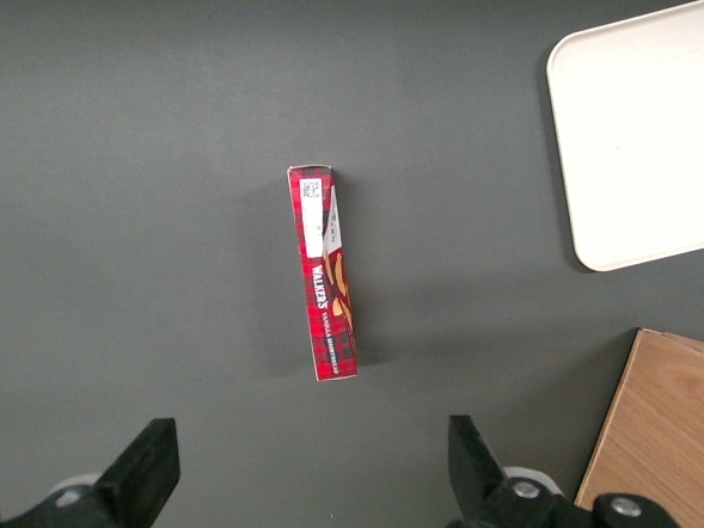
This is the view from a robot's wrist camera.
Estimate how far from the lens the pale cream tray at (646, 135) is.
The depth is 525 millimetres.
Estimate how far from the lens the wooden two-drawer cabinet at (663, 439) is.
Maybe 485 millimetres.
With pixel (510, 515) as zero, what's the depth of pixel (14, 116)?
Around 418 millimetres deeper.
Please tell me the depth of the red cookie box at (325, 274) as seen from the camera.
Somewhere near 440 millimetres.
